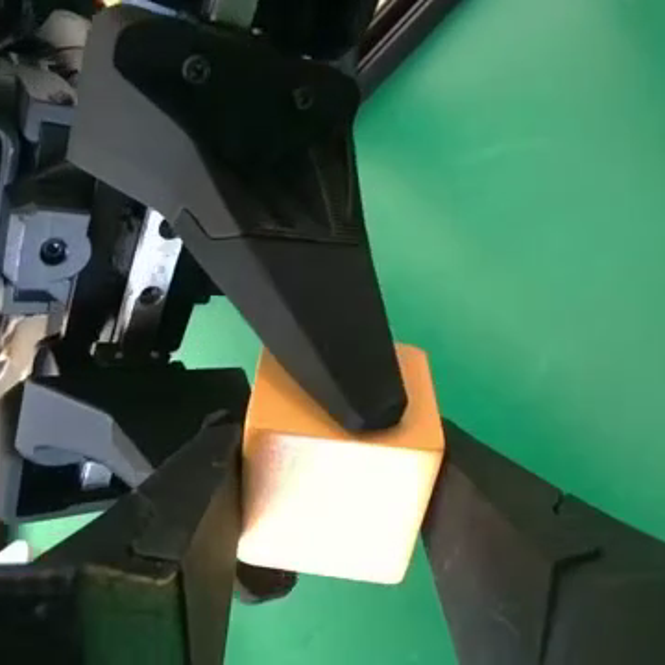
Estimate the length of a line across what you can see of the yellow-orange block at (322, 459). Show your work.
Physical size ~ 3.0 cm
Edge pixels: (242, 455), (439, 466)
Size in the image = sqrt((439 - 242)**2 + (466 - 455)**2) = 197 px
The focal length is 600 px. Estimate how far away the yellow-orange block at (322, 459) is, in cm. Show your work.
Distance = focal length * physical size / size in the image = 600 * 3.0 / 197 = 9.1 cm
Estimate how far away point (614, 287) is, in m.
0.25
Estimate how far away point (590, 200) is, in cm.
28.3
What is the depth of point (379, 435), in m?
0.09
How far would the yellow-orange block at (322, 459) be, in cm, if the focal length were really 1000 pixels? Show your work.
Distance = focal length * physical size / size in the image = 1000 * 3.0 / 197 = 15.2 cm
